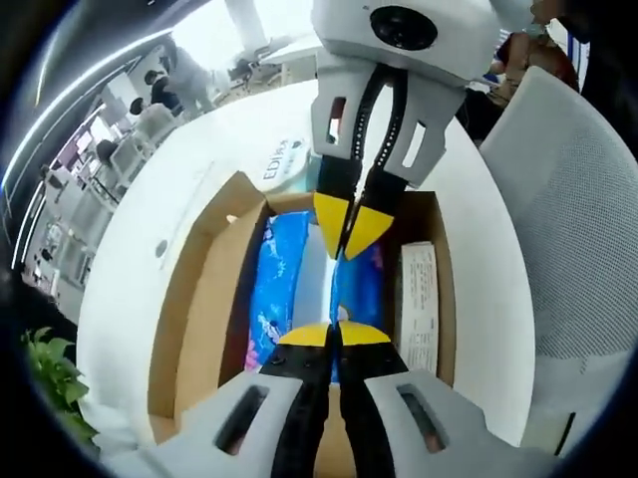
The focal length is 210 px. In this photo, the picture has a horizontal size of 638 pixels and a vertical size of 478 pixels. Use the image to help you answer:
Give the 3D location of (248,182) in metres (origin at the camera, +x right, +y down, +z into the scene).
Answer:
(-0.076, -0.046, 0.189)

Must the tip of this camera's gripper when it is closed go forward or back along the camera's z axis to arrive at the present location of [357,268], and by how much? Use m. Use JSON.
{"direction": "forward", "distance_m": 0.027}

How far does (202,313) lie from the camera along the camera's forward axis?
220 mm

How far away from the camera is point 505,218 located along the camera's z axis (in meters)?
0.216

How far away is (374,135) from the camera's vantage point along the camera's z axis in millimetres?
356

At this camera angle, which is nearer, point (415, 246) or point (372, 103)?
point (372, 103)

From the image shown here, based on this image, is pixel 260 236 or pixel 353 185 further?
pixel 260 236

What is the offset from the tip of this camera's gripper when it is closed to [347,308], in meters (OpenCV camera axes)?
(0.016, 0.001, 0.010)

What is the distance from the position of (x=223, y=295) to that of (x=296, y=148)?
19.9 centimetres

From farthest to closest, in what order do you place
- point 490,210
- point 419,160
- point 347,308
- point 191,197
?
point 191,197
point 490,210
point 347,308
point 419,160

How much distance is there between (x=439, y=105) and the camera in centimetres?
8.3

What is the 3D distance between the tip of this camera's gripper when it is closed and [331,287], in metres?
0.019

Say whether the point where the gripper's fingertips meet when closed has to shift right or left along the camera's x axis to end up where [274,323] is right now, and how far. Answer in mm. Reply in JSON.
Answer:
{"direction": "left", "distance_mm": 32}

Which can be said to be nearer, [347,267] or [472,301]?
[347,267]

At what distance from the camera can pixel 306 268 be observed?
147mm

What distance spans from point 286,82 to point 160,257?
7.938 ft

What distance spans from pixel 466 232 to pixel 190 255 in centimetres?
36.8

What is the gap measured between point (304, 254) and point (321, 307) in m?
0.041

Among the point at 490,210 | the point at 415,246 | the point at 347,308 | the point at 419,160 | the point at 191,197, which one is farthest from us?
the point at 191,197

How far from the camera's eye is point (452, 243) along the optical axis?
0.221 m

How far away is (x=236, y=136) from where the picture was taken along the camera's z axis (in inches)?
19.04

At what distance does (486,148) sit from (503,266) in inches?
8.60

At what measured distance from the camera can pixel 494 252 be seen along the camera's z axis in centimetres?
19.9

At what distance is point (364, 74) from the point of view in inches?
3.35

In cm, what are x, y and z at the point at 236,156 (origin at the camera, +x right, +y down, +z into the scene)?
(-20.4, -16.6, 42.2)

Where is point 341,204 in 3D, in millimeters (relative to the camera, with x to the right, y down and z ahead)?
(8, -15, 121)

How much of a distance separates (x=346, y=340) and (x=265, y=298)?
0.241 ft
